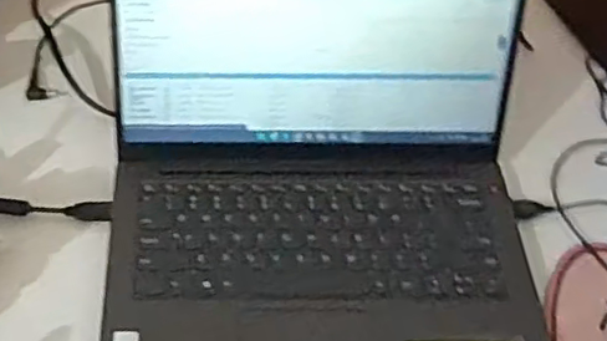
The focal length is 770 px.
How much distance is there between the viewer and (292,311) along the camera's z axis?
1.861 feet

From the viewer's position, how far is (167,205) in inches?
24.05

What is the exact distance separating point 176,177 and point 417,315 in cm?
21.9

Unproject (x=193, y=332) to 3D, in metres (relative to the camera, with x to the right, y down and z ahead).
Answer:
(-0.080, 0.117, 0.552)

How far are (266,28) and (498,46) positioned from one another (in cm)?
18.3

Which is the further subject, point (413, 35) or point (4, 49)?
point (4, 49)

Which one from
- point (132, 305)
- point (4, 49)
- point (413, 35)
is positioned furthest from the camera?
point (4, 49)

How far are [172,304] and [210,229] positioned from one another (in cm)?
6.9

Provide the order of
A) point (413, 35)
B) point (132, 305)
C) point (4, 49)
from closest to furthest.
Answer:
point (132, 305) → point (413, 35) → point (4, 49)

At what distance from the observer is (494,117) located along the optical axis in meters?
0.655

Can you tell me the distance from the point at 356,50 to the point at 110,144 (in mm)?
221

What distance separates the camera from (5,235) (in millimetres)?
579

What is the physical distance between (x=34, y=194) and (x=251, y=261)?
187mm

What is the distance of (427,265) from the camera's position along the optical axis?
600mm

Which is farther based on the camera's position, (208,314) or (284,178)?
(284,178)

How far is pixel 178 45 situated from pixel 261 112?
0.286 ft

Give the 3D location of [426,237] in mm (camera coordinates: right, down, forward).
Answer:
(94, 52, 617)

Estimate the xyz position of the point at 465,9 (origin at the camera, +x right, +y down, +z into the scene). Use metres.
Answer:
(0.124, -0.125, 0.609)

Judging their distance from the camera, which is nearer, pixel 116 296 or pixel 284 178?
pixel 116 296

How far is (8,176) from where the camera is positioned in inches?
24.15

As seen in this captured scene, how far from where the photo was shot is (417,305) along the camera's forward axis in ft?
1.898

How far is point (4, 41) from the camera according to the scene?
27.82 inches

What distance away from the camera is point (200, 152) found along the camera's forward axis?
64.8 cm
